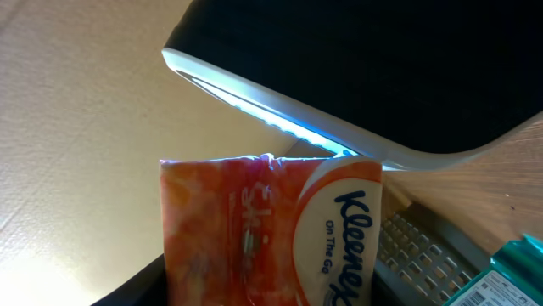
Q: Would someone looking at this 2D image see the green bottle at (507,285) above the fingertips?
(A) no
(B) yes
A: (A)
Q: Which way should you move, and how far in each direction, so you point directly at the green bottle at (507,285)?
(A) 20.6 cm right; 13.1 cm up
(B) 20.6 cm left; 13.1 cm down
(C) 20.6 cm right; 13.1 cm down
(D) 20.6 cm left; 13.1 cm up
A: (C)
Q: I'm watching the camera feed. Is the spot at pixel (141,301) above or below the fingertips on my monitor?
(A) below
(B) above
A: (A)
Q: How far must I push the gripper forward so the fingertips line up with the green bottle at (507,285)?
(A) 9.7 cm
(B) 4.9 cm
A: (A)
